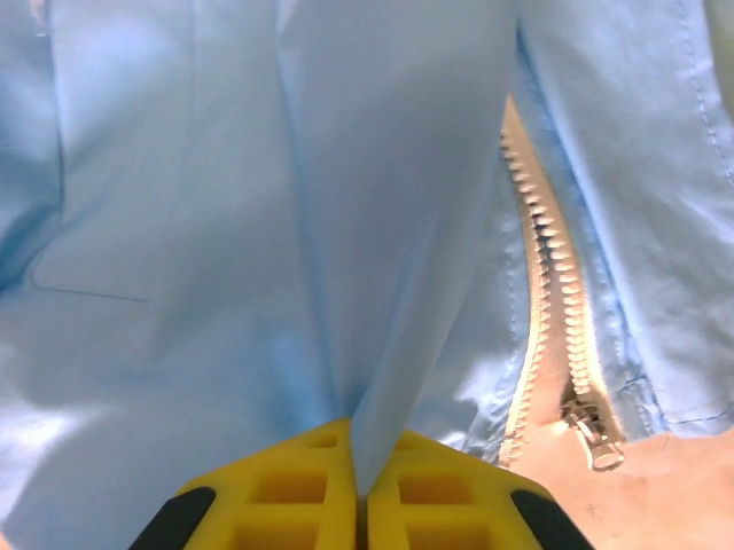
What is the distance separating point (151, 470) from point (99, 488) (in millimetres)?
15

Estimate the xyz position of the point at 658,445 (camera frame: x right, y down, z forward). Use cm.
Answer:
(10.1, 5.6, 15.0)

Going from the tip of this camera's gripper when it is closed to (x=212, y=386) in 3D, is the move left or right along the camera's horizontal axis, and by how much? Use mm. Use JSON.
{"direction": "left", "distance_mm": 42}

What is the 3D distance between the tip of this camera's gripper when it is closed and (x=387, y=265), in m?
0.046

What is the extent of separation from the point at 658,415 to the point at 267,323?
126 mm

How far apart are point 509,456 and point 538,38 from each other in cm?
12.5

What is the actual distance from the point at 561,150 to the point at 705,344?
7.3 cm

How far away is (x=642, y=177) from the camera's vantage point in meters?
0.130

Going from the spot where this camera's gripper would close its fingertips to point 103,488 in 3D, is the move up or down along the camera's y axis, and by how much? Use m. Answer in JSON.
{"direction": "down", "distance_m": 0.025}

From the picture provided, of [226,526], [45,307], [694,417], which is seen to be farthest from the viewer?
[694,417]

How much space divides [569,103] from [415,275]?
0.217 feet

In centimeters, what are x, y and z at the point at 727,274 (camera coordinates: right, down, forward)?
(10.9, -0.1, 13.2)

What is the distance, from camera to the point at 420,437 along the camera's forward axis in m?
0.082

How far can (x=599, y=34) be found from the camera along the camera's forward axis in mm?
127

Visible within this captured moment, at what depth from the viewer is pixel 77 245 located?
0.116 m

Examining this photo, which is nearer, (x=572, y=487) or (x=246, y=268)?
(x=246, y=268)

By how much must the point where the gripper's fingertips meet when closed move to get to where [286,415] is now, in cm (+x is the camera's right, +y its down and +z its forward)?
(-2.1, 0.3, 3.1)

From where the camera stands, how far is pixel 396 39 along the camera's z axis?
119 millimetres

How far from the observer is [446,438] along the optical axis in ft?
0.443

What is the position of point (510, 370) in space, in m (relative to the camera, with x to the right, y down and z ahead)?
(0.046, 0.028, 0.137)

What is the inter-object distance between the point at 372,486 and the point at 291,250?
0.228 ft

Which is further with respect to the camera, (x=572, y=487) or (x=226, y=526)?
(x=572, y=487)

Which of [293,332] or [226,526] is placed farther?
[293,332]

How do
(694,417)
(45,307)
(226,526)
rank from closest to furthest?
(226,526)
(45,307)
(694,417)

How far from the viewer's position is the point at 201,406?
127 millimetres

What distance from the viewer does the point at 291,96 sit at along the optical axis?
0.397 ft

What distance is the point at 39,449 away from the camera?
12.0cm
